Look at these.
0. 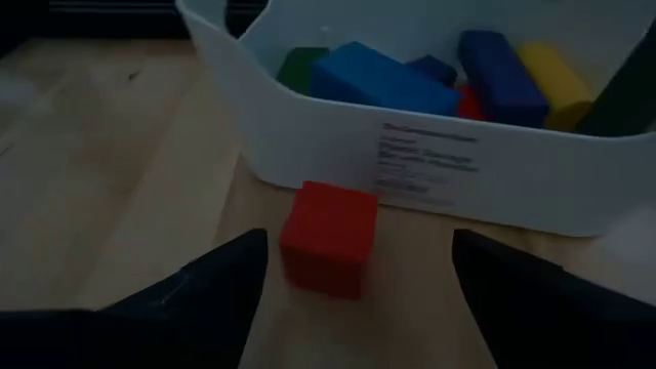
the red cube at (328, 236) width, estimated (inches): 1.2
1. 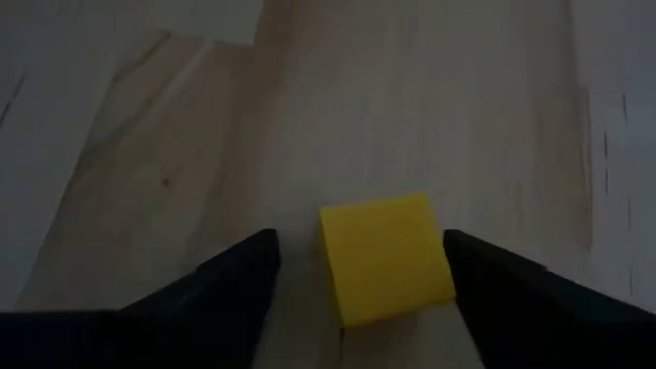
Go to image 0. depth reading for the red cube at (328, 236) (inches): 4.4
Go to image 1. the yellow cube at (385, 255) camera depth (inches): 3.5
